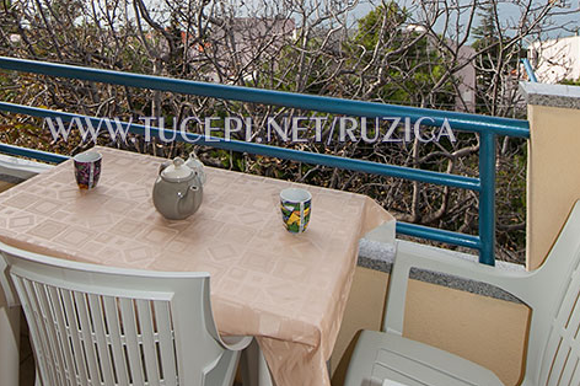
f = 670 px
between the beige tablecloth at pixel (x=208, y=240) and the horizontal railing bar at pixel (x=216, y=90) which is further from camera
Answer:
Comparing how far the beige tablecloth at pixel (x=208, y=240) and the horizontal railing bar at pixel (x=216, y=90) are from the camera, the farther is the horizontal railing bar.
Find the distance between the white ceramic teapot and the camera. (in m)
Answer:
The image puts the white ceramic teapot at a depth of 1.58 m.
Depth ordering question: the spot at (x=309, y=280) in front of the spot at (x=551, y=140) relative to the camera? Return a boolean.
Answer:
true
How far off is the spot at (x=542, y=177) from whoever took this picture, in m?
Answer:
The estimated depth of the spot at (x=542, y=177) from the camera is 1.69 m.
